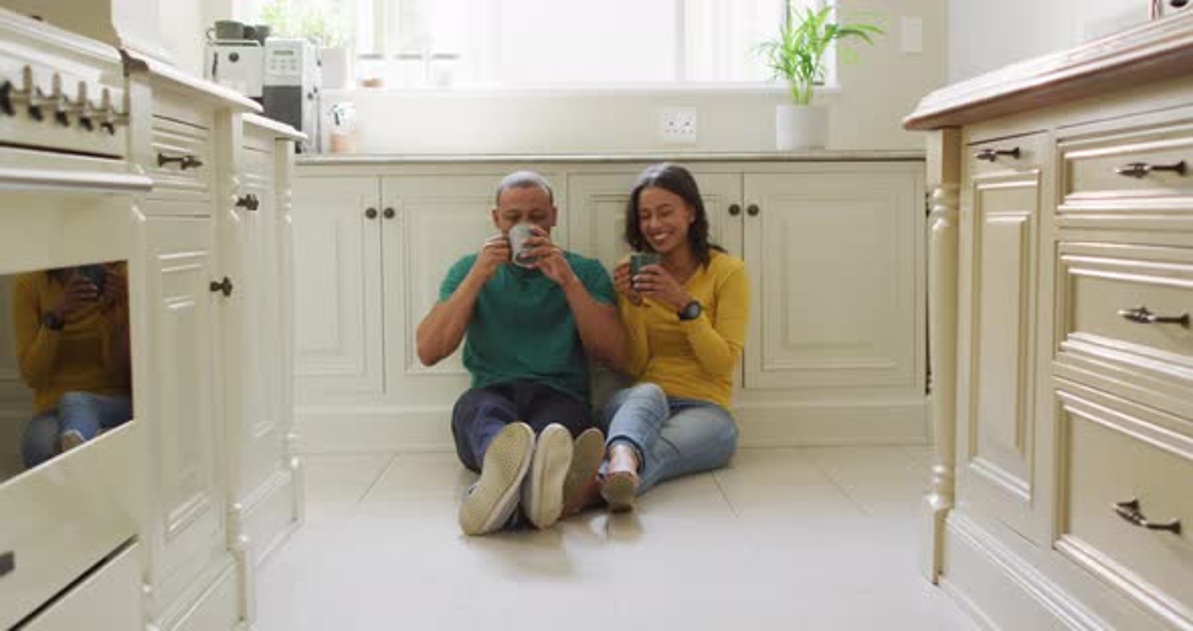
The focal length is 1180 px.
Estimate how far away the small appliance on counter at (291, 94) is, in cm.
335.4
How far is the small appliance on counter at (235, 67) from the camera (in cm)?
338.3
